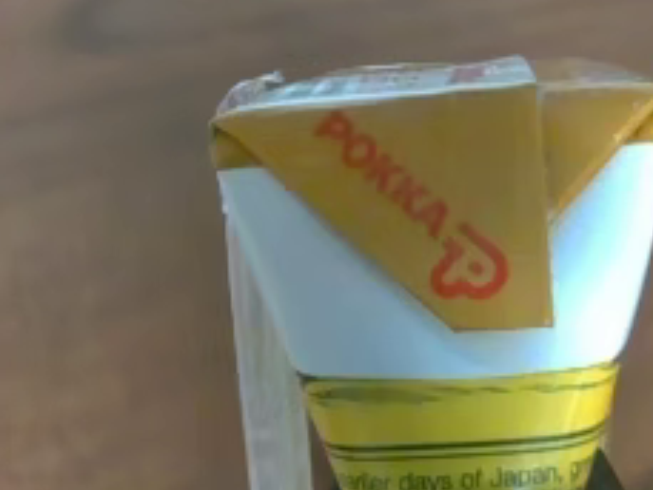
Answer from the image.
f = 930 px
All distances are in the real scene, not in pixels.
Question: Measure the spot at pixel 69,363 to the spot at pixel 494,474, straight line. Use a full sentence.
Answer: The spot at pixel 494,474 lies at a distance from the spot at pixel 69,363 of about 252 mm.

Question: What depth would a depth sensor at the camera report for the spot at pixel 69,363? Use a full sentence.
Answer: The depth of the spot at pixel 69,363 is 306 mm.

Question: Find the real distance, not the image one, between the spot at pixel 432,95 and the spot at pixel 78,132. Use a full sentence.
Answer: The distance separating the spot at pixel 432,95 and the spot at pixel 78,132 is roughly 295 mm.

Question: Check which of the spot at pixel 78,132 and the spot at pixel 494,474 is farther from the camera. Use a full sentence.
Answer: As for the spot at pixel 78,132 and the spot at pixel 494,474, the farther away is the spot at pixel 78,132.

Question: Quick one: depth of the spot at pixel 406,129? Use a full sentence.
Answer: Measured from the camera, the spot at pixel 406,129 is 70 mm away.

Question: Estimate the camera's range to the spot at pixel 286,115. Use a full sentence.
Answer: From the look of it, the spot at pixel 286,115 is 72 mm from the camera.

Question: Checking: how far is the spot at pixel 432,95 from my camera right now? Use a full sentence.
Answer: From the lens, the spot at pixel 432,95 is about 70 mm away.

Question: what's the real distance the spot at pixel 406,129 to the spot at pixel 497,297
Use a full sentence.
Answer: The 3D distance between the spot at pixel 406,129 and the spot at pixel 497,297 comes to 14 mm.

